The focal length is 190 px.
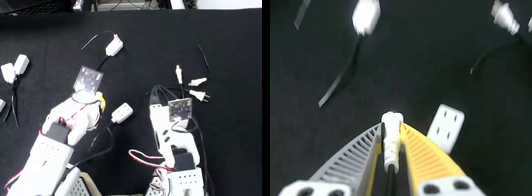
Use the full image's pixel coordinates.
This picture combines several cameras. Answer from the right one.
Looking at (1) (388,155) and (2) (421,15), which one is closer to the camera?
(1) (388,155)

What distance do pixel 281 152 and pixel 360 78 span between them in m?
0.130

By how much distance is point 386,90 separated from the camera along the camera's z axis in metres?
0.244

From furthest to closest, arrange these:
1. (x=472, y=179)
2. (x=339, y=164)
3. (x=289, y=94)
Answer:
1. (x=289, y=94)
2. (x=472, y=179)
3. (x=339, y=164)

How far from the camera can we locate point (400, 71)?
0.832 ft

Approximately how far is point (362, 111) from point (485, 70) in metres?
0.173

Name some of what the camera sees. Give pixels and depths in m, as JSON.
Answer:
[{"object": "loose white outlet socket", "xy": [446, 128], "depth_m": 0.209}, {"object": "white two-prong plug", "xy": [392, 137], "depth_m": 0.119}]

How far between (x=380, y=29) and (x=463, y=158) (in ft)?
0.690

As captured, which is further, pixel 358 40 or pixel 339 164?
pixel 358 40

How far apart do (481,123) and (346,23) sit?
0.239 meters

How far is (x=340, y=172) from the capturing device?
81 millimetres

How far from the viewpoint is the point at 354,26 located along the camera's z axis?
0.932 ft

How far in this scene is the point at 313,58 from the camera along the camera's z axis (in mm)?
266

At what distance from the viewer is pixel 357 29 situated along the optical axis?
11.05 inches

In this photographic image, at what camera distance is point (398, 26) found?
282mm

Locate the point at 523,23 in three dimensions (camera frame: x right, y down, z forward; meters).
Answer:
(0.191, -0.109, 0.280)

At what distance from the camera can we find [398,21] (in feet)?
0.937

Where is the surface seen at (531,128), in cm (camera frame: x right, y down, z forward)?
(16.0, 4.0, 22.2)
